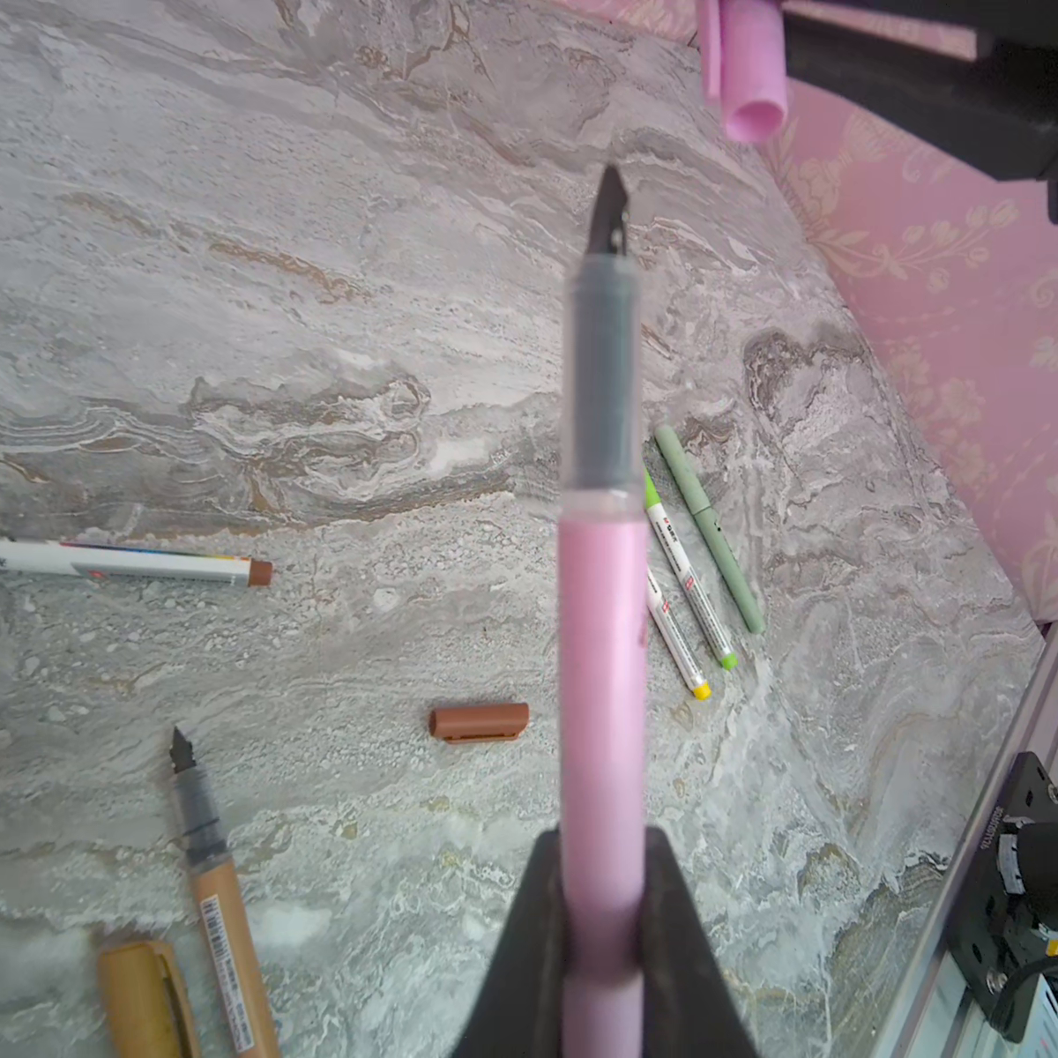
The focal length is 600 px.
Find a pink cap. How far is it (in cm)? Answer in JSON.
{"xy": [752, 63], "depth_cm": 11.9}
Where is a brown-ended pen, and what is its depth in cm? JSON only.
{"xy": [21, 555], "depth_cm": 19.3}
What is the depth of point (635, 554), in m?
0.07
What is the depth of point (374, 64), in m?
0.38
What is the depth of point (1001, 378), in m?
0.62
